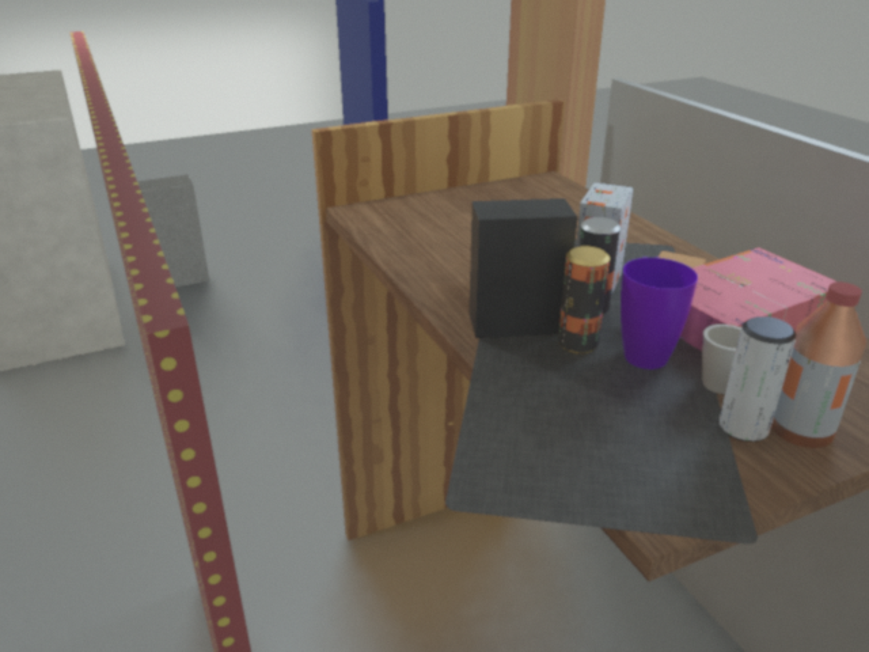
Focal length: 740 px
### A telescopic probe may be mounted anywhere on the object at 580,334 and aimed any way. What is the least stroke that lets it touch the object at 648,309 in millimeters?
18 millimeters

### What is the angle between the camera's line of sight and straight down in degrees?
60°

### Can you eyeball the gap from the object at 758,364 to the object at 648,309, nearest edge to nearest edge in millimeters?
96 millimeters

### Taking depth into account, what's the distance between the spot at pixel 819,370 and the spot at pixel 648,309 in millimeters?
199 millimeters

